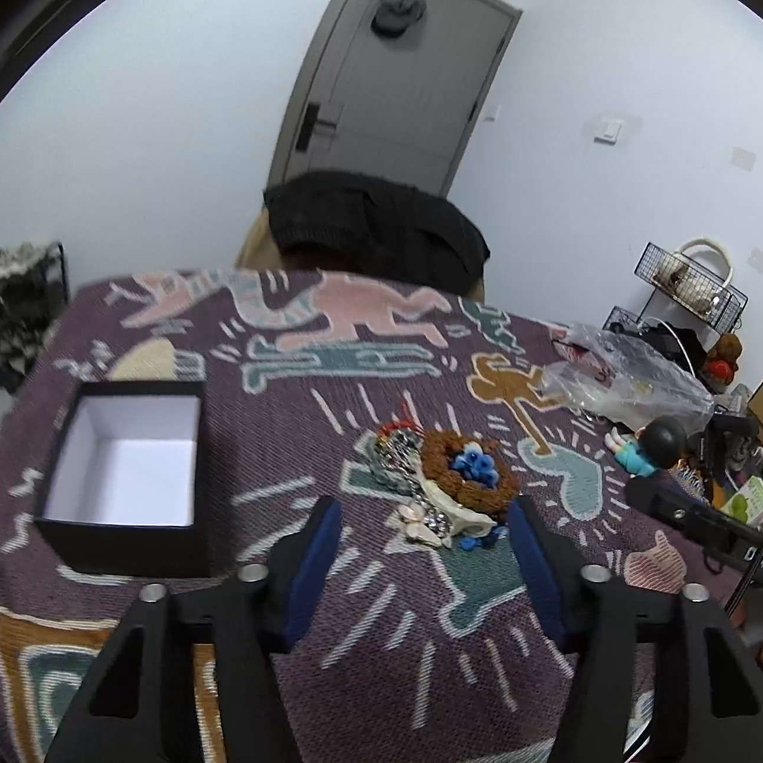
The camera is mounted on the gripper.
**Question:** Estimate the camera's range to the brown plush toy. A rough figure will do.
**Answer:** 23 inches.

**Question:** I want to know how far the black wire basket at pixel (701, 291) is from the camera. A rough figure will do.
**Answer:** 24 inches.

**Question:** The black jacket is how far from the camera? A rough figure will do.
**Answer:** 26 inches.

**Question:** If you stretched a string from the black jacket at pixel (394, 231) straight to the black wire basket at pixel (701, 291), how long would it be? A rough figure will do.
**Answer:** 27 inches.

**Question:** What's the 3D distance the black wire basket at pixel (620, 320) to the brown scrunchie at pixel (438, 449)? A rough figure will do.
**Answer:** 29 inches.

